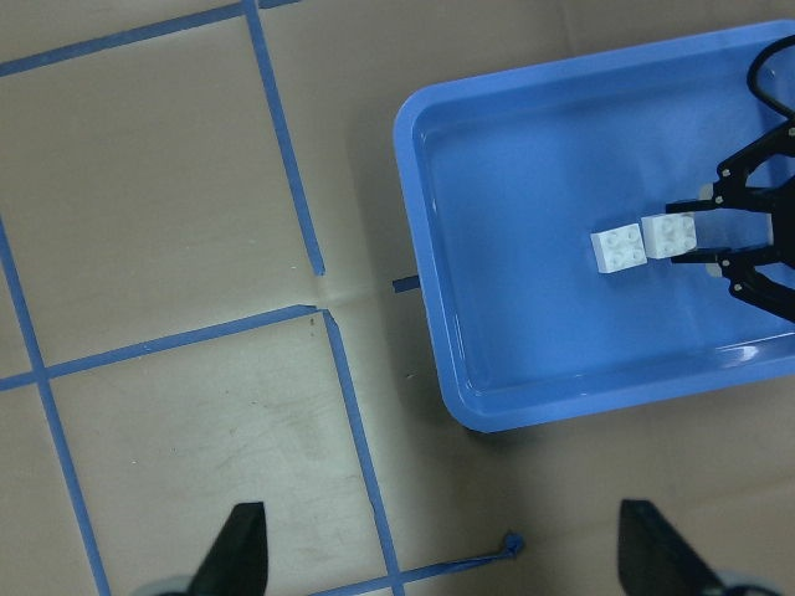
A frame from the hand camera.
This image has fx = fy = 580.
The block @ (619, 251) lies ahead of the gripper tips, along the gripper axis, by 29.4cm.
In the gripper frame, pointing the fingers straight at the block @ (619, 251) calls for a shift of 15.4cm to the right and 6.3cm up.
